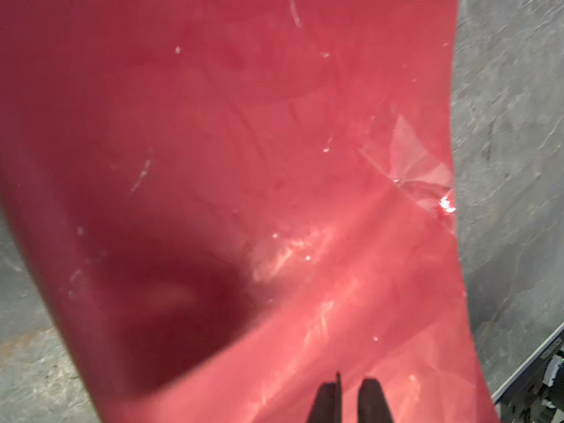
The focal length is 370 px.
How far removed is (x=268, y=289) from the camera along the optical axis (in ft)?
0.36

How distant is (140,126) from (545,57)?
1.124 feet

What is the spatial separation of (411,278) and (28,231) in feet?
0.38

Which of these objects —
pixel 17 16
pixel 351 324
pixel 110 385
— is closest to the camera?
pixel 17 16

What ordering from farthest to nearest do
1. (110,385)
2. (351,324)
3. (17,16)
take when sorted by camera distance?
(351,324) → (110,385) → (17,16)

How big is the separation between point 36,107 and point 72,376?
0.13 meters

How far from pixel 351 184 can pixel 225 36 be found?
0.05 meters

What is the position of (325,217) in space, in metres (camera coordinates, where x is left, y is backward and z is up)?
(-0.014, -0.114, -0.001)

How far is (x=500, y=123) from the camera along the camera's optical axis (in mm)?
275

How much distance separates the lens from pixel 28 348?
16.5cm

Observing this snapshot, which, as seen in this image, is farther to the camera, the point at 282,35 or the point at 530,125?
the point at 530,125

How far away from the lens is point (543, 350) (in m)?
0.40

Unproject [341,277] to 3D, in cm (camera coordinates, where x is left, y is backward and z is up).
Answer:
(-2.1, -12.4, -2.0)

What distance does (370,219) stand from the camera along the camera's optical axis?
123mm

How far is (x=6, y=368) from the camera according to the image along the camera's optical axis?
0.538ft

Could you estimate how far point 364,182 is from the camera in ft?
0.39

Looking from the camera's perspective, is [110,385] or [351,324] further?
[351,324]

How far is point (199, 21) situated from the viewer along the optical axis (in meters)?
0.09

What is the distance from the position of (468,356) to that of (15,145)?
16.4 centimetres

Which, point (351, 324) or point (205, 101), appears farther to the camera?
point (351, 324)

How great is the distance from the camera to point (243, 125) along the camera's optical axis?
0.319 feet

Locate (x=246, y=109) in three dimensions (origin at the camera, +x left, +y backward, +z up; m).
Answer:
(0.008, -0.096, 0.024)
